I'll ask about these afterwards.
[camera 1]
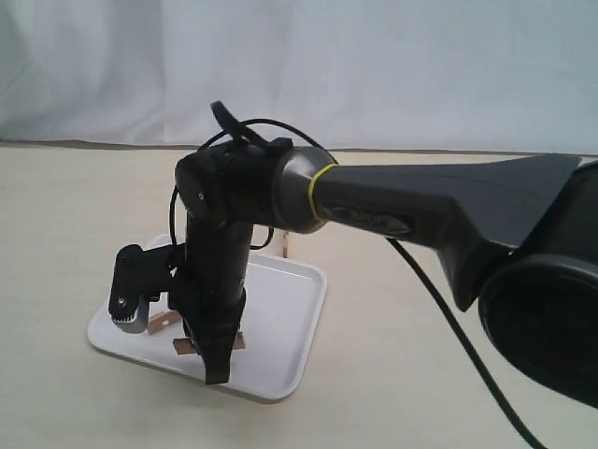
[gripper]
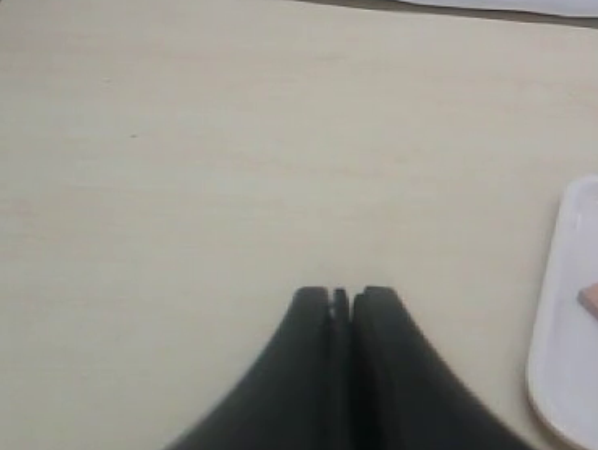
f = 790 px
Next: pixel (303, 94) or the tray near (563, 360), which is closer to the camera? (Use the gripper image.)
tray near (563, 360)
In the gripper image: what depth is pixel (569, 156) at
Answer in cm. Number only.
48.2
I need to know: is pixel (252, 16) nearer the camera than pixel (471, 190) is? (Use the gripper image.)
No
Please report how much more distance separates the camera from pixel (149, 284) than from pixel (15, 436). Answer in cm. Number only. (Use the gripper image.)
6.9
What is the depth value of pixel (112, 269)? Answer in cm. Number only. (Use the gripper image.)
39.7
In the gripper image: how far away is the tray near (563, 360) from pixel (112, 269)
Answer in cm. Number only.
21.5
